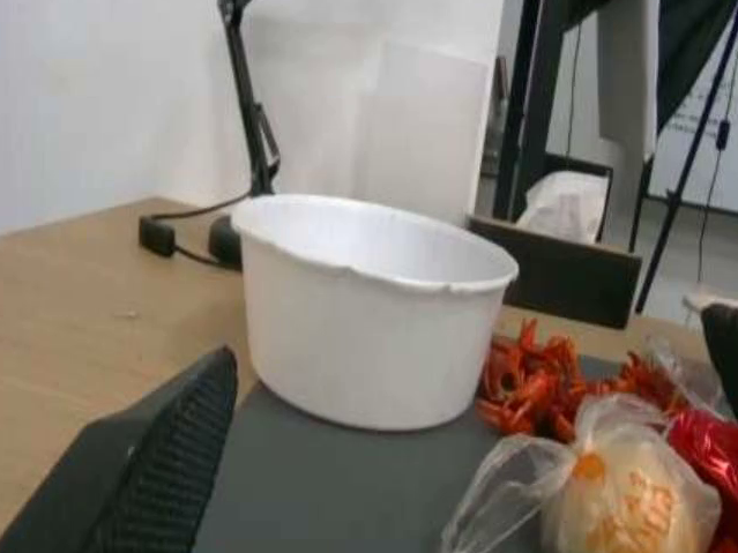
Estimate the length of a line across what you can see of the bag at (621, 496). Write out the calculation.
True span ~ 12.4 cm
Edge pixels: (478, 470), (719, 514)
Span in pixels = sqrt((719 - 478)**2 + (514 - 470)**2) = 245 px
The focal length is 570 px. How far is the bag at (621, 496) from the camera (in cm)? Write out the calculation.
Depth = focal length * true span / span in pixels = 570 * 12.4 / 245 = 28.8 cm
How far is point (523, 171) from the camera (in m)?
0.943
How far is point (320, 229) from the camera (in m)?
0.526
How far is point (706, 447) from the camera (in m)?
0.327
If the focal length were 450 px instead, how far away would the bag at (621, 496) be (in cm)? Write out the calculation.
Depth = focal length * true span / span in pixels = 450 * 12.4 / 245 = 22.8 cm
